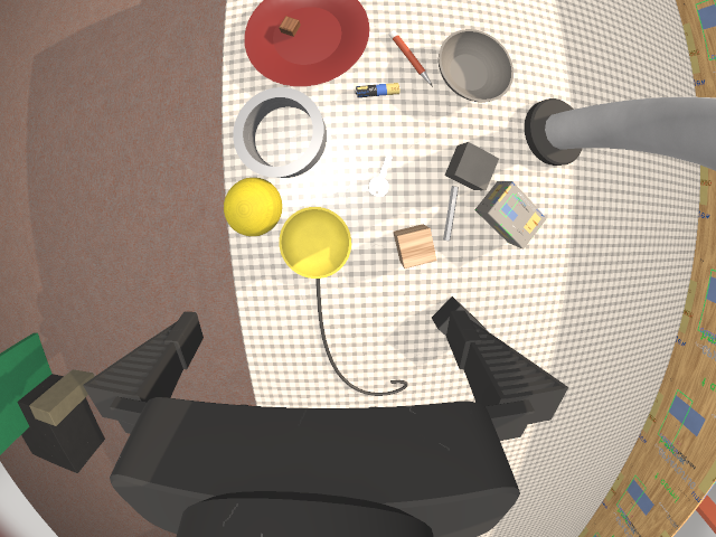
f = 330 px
Query: Estimate how far from the lens the cube @ (415, 245) is.
Result: 14.4 in
Query: Please report the distance between the lens and the key @ (380, 180).
Result: 15.0 in
Query: distance camera point (477, 25)
Result: 13.1 in
Query: Would the ball @ (253, 207) be more than 20 in from the camera in this shot?
Result: no
